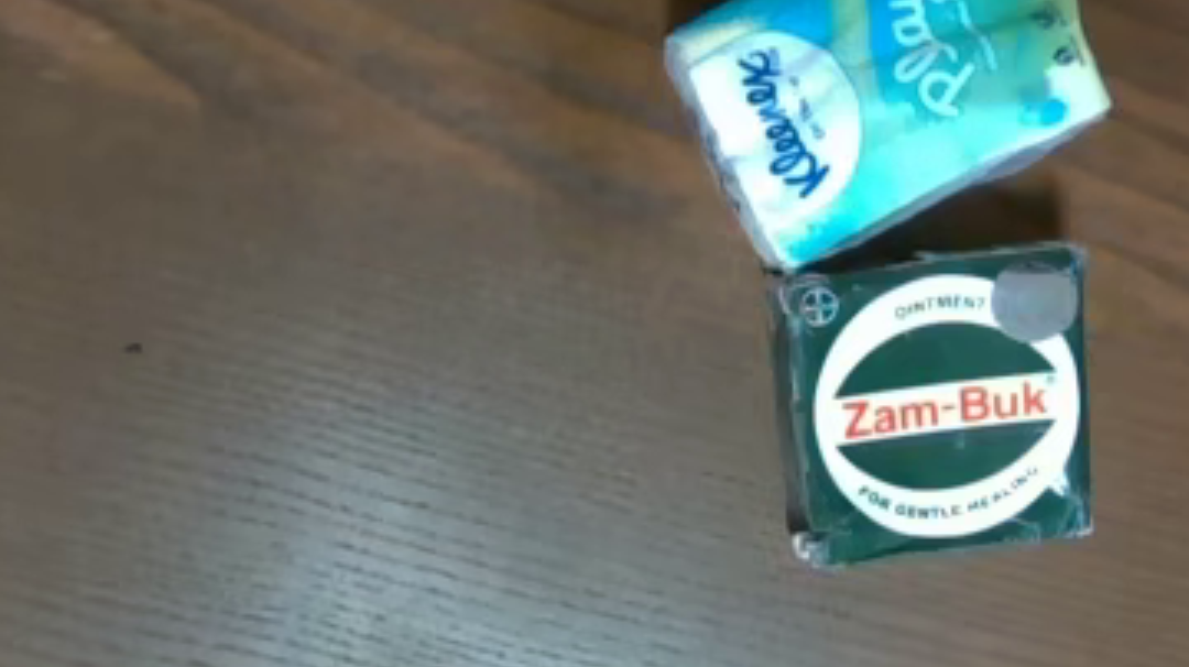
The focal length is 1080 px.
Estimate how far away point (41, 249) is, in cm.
23.4
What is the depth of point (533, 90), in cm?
23.1
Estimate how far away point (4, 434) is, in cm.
24.1
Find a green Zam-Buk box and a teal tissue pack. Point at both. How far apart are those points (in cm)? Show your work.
Green Zam-Buk box: pixel (929, 348), depth ~ 22.2 cm
Teal tissue pack: pixel (886, 74), depth ~ 20.2 cm
Gap across the image ~ 5.2 cm
Depth gap = 22.2 - 20.2 = 2.0 cm
Total distance = sqrt(gap across the image**2 + depth gap**2) = sqrt(5.2**2 + 2.0**2) = 5.6 cm
